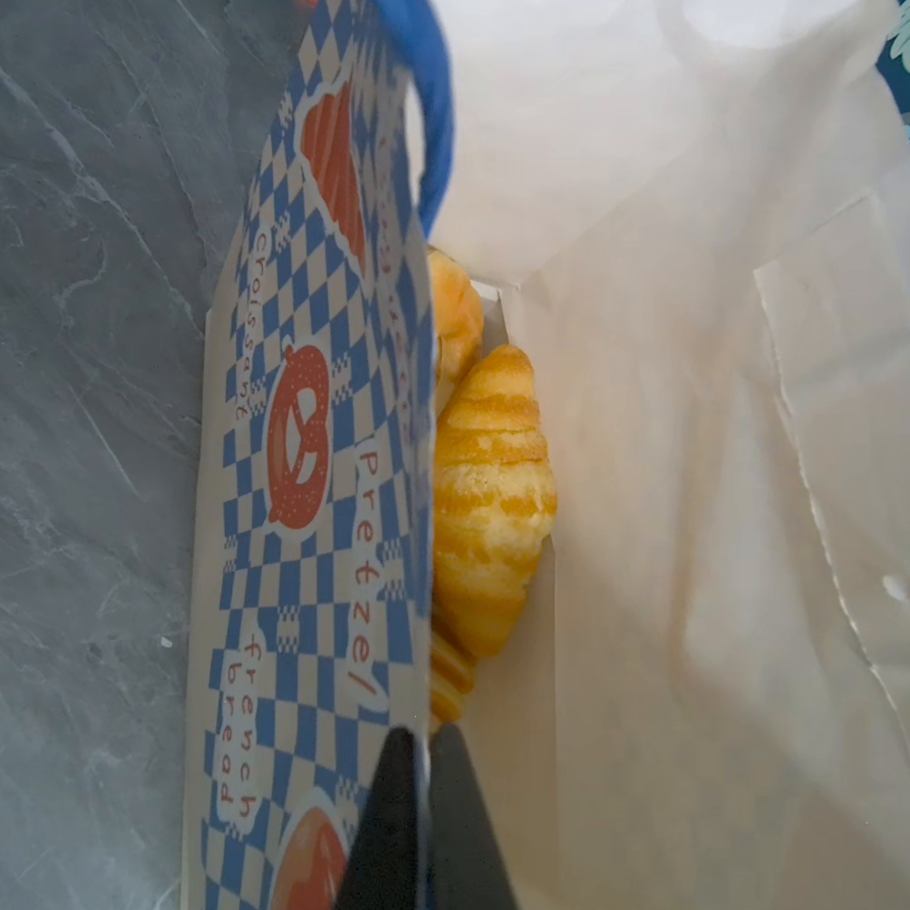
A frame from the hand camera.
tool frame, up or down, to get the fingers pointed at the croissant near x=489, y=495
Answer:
down
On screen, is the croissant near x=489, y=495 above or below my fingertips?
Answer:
above
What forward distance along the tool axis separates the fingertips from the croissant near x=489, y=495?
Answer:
0.173 meters
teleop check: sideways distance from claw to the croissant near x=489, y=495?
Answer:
0.028 meters to the right
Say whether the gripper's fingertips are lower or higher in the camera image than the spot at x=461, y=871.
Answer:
higher
